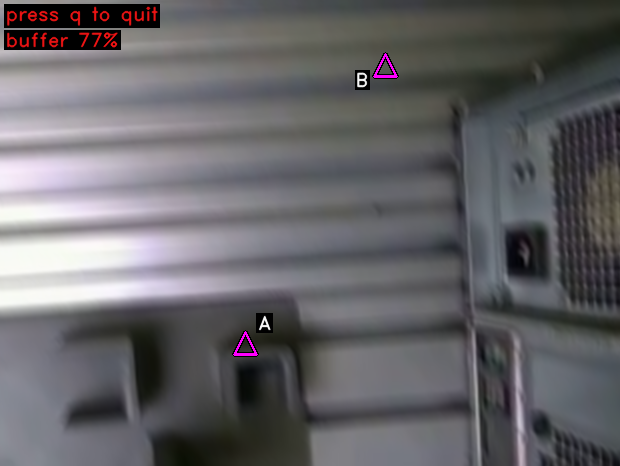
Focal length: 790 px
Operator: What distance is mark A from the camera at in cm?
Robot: 37.4 centimetres
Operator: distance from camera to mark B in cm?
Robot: 39.6 centimetres
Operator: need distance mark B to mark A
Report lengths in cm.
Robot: 15.1 centimetres
